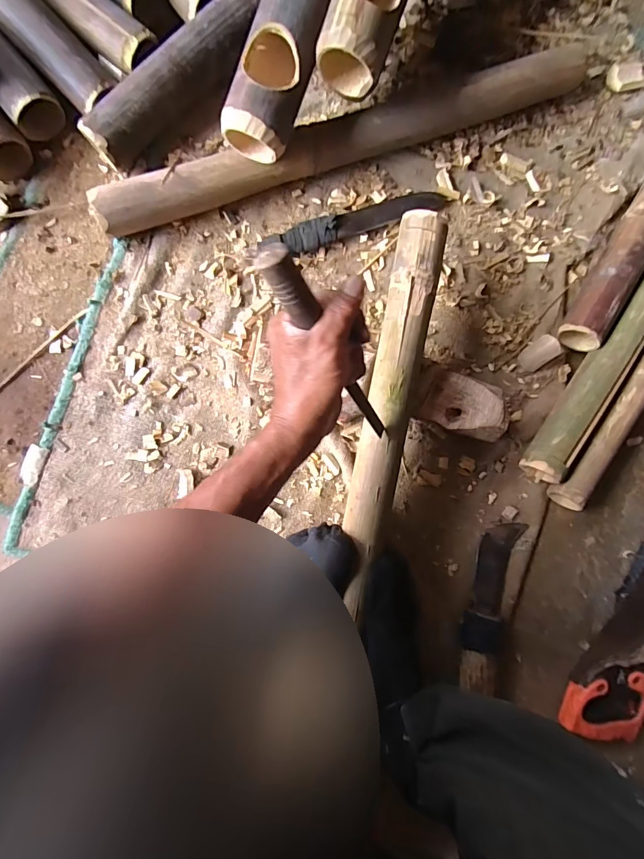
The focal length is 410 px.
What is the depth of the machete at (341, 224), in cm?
54.4
